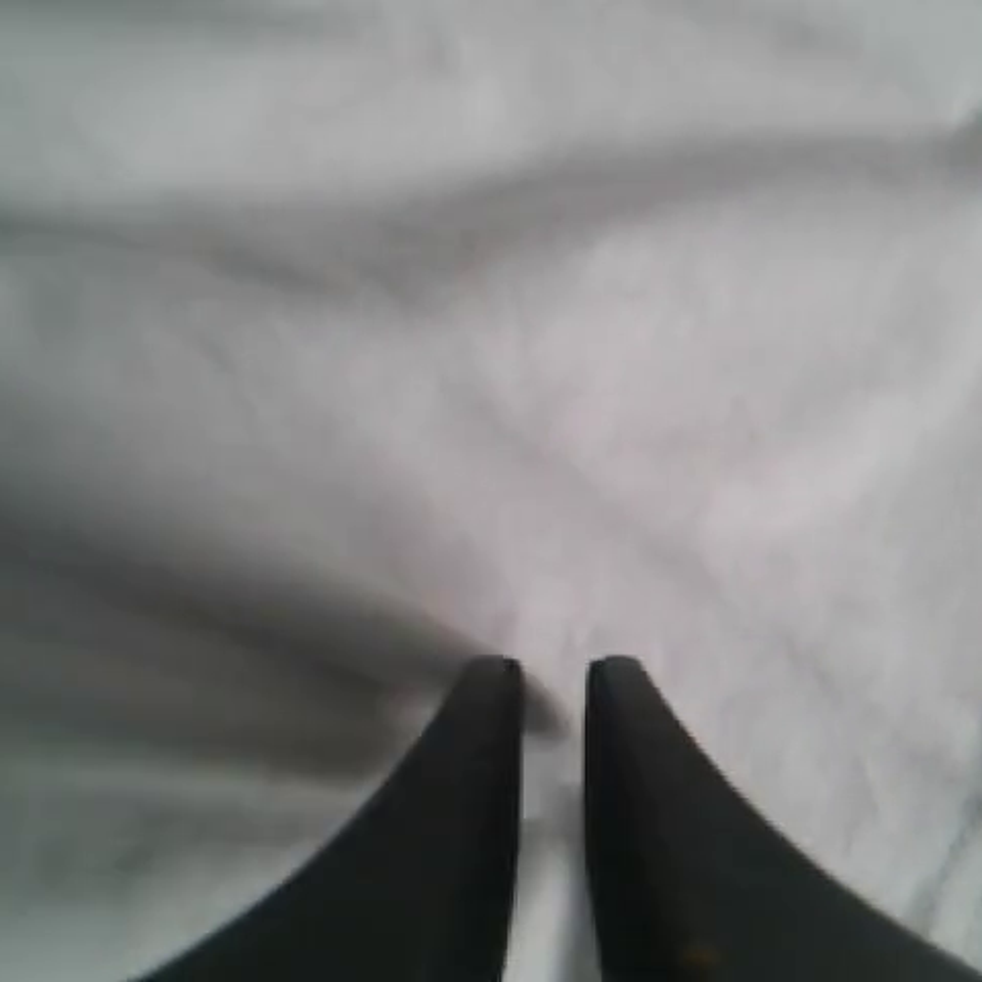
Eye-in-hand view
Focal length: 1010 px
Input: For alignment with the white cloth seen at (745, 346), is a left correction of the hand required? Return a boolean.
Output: false
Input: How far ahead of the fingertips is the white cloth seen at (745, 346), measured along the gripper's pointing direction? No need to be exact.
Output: 6 cm
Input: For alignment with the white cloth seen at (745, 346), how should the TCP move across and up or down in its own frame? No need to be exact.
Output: 3 cm to the right / 3 cm up
